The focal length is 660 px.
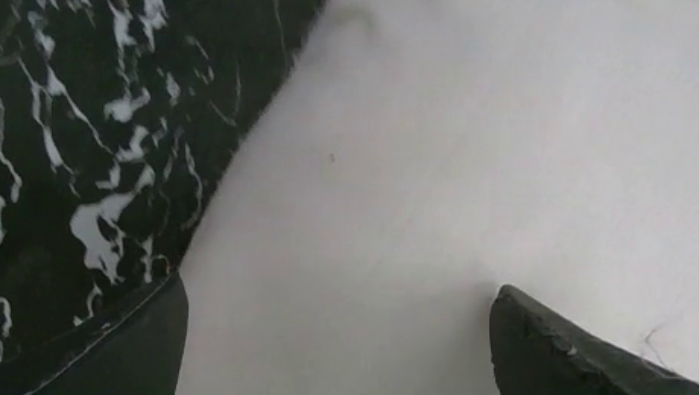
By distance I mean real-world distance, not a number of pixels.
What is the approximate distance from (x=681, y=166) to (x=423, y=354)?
83 millimetres

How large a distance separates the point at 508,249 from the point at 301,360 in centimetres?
5.6

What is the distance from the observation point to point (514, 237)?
0.522 feet

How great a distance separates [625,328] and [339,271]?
71mm

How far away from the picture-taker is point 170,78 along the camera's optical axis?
1.046 feet

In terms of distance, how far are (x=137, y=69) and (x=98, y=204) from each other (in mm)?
68

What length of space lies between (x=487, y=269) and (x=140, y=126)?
0.709ft

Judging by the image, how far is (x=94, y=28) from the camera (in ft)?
1.038

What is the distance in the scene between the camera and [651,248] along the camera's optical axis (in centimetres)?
16.5

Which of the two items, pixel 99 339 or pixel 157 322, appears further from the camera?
pixel 157 322

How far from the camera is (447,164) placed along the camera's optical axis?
161mm

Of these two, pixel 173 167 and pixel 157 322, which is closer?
pixel 157 322

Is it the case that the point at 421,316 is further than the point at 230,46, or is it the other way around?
the point at 230,46

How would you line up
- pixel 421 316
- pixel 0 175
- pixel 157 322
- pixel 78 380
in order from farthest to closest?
1. pixel 0 175
2. pixel 421 316
3. pixel 157 322
4. pixel 78 380

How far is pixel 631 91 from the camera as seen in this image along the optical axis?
0.169 metres

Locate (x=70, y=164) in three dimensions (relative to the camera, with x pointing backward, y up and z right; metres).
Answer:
(-0.316, 0.016, -0.135)

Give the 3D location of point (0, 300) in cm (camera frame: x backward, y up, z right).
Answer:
(-31.4, -5.0, -16.9)

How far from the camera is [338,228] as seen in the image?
15.8 cm

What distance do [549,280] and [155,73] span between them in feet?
0.750

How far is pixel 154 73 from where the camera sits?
318 millimetres

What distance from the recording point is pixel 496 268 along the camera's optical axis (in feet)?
0.515

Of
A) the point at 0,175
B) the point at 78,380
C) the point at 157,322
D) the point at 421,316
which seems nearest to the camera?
the point at 78,380

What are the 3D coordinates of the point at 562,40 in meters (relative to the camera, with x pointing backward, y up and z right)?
(-0.169, 0.040, 0.055)
